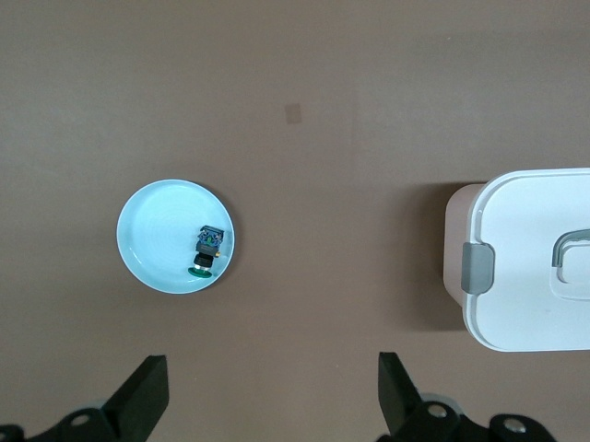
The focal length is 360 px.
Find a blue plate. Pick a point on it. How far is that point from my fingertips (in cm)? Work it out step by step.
Where the fingertips would meet: pixel (275, 359), depth ≈ 16.4 cm
Blue plate: pixel (162, 218), depth ≈ 57.4 cm
Ahead = object depth - fingertip depth = 57.4 - 16.4 = 41.0 cm
Right of the fingertips ≈ -20.8 cm
Down from the fingertips ≈ -7.2 cm
Distance = √(ahead² + right² + down²) = √(41.0² + (-20.8)² + (-7.2)²) = 46.5 cm
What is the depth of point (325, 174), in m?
0.571
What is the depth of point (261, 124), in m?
0.557
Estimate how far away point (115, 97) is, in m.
0.547
